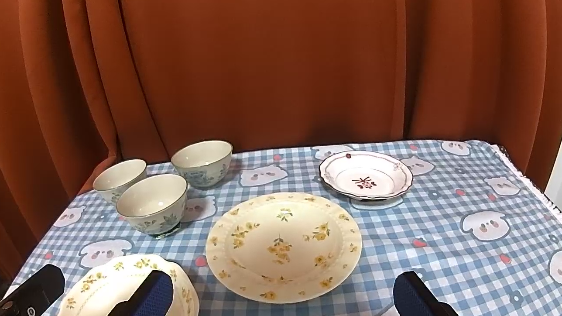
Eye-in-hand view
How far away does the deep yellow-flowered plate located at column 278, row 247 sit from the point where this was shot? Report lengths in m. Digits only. 0.373
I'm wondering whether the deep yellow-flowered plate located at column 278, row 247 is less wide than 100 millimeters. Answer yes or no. no
